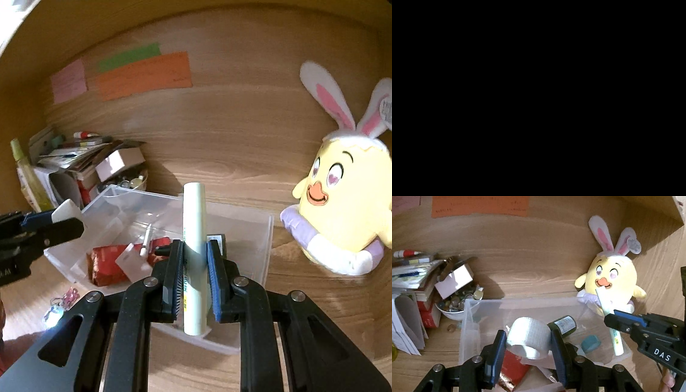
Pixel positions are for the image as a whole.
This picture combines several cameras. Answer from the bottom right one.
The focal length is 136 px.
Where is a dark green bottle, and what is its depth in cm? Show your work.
Pixel: (563, 325)
Edges: (558, 318), (568, 336)
Apparent size = √((568 − 558)² + (336 − 318)²) = 21 px
Real size ≈ 3.8 cm
Depth = focal length × real size / apparent size = 136 × 3.8 / 21 = 24.6 cm
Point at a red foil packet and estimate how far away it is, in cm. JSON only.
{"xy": [513, 368], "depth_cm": 18.2}
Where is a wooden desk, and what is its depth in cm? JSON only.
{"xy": [440, 346], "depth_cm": 21.3}
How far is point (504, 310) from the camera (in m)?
0.246
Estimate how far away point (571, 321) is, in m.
0.255
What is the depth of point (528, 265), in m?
0.336
